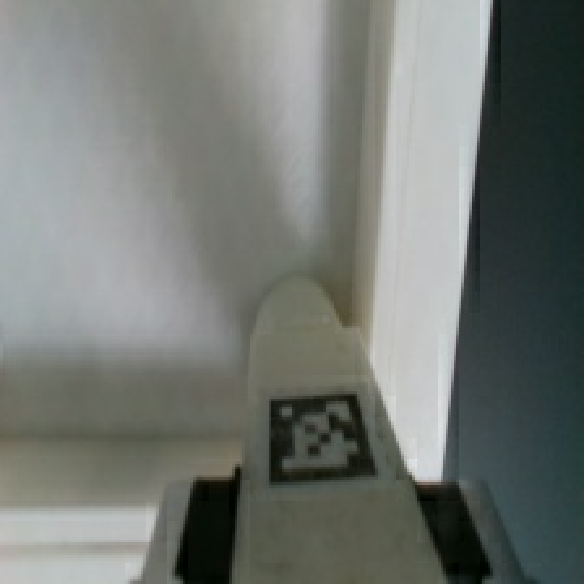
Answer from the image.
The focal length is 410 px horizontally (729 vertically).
Depth of the surface at (394,147) from the viewer? (Unit: centimeters) Answer in JSON.
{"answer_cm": 11.4}
Find the depth of the surface at (9,311). (Unit: centimeters) Answer in JSON.
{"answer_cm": 13.3}
What depth does the camera see the surface at (551,415) at? (Unit: centimeters) Answer in JSON.
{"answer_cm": 16.8}
Determine whether the surface at (473,50) is positioned at a distance of less than 7.4 centimetres from the camera. Answer in JSON.
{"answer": false}
Give me the depth of the surface at (368,345). (Unit: centimeters) Answer in JSON.
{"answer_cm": 12.4}
Based on this photo, what's the distance between the surface at (368,345) and the surface at (551,415)? (Unit: centimeters) Answer in JSON.
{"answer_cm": 9.5}
What is the true 3D distance from the surface at (473,50) to the surface at (9,311)? (Unit: centimeters) Answer in JSON.
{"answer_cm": 14.8}
